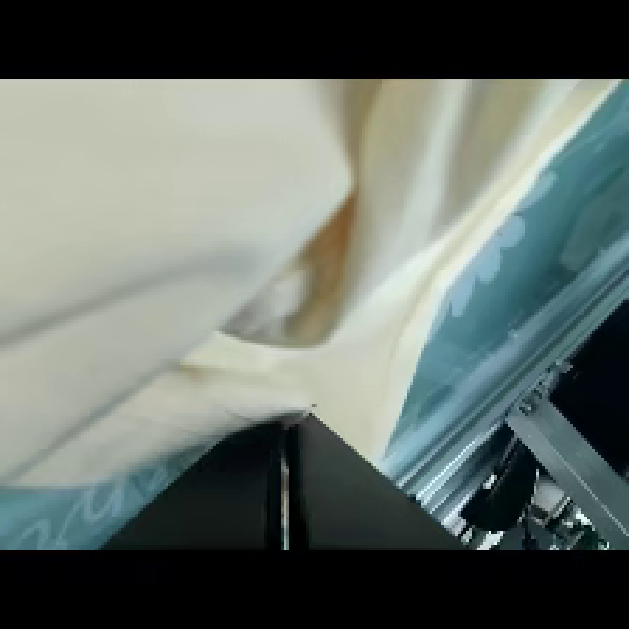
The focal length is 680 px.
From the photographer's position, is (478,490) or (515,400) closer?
(515,400)

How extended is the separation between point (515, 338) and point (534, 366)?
0.158ft

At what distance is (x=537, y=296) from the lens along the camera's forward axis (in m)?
0.375

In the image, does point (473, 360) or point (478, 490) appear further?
point (478, 490)

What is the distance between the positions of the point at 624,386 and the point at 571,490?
0.338 ft

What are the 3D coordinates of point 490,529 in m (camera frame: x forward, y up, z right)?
(0.538, -0.163, 0.157)

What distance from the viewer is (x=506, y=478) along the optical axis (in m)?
0.507

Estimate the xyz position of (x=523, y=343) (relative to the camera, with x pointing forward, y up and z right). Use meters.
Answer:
(0.414, -0.011, 0.142)

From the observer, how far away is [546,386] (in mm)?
443

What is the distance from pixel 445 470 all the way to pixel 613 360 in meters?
0.146

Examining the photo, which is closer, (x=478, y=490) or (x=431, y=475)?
(x=431, y=475)

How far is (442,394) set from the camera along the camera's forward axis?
0.355 meters

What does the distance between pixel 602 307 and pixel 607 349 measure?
0.097 ft

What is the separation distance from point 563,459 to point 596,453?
26 millimetres

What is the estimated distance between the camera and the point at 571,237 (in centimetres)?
35.2

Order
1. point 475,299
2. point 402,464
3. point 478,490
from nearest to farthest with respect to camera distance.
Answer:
point 475,299, point 402,464, point 478,490

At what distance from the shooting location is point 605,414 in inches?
17.89

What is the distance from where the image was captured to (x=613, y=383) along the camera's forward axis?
1.515 feet

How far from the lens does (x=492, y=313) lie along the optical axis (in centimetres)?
33.6

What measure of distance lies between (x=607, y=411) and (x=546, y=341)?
6.8 cm

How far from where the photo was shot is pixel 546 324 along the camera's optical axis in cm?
42.3

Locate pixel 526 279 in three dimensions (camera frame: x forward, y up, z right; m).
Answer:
(0.342, 0.023, 0.118)

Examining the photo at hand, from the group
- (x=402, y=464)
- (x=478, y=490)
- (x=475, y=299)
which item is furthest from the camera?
(x=478, y=490)
